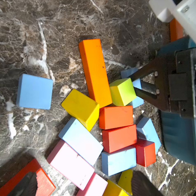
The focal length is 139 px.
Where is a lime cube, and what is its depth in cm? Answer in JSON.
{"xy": [122, 92], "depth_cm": 19.3}
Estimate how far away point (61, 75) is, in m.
0.180
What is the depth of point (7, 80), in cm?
14.8
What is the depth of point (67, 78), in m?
0.185
